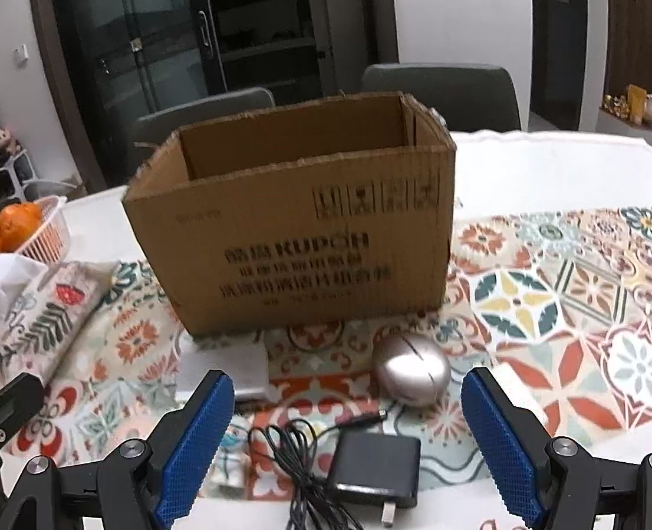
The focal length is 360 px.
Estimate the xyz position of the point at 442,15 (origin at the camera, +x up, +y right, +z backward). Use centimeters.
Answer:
(96.5, 42.8, -110.1)

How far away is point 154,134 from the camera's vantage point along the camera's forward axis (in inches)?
27.65

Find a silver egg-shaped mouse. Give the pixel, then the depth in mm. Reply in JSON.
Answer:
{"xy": [412, 370], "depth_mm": 229}

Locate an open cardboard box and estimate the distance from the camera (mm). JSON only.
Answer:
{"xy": [294, 214], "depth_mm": 231}

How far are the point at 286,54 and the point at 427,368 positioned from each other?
329.9 centimetres

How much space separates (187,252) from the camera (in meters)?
0.25

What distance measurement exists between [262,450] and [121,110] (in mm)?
1744

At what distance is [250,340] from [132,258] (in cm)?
25.3

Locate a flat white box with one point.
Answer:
(229,367)

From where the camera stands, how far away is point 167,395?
0.27 metres

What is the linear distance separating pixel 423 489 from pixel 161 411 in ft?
0.68

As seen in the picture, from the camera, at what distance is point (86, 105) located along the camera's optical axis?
4.484 feet

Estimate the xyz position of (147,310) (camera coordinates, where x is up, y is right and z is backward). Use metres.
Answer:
(-0.048, -0.194, -0.357)

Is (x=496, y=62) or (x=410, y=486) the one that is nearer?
(x=410, y=486)

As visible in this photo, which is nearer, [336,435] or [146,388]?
[336,435]

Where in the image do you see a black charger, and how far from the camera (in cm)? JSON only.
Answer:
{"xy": [376, 467], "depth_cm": 18.0}

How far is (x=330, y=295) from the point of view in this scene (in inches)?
11.08

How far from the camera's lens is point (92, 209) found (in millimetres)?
622

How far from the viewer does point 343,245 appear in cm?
24.9

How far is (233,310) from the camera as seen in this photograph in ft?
0.95

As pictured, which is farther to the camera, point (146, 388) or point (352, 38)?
point (352, 38)
